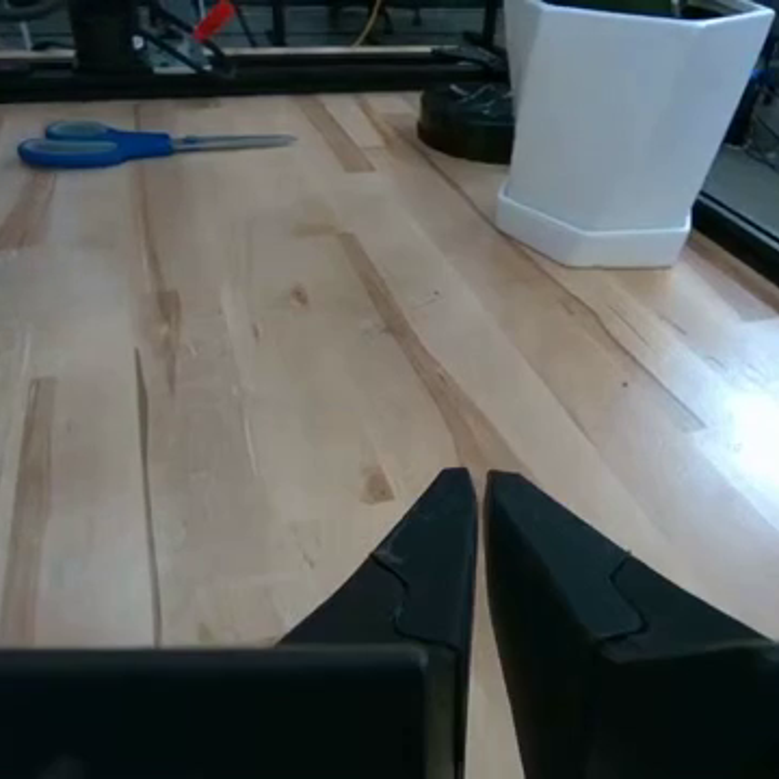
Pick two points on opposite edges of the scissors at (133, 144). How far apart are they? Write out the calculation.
True size ≈ 18.8 cm
Endpoints: (20, 144), (288, 144)
Size in pixels = 288 - 20 = 268 px
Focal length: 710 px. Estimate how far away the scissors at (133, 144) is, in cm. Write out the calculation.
Distance from the camera = focal length × true size / size in pixels = 710 × 18.8 / 268 = 49.8 cm
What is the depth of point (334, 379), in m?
0.315
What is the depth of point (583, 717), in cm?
6.2
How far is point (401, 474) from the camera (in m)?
0.269
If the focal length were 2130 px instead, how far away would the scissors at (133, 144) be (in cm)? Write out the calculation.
Distance from the camera = focal length × true size / size in pixels = 2130 × 18.8 / 268 = 149.4 cm
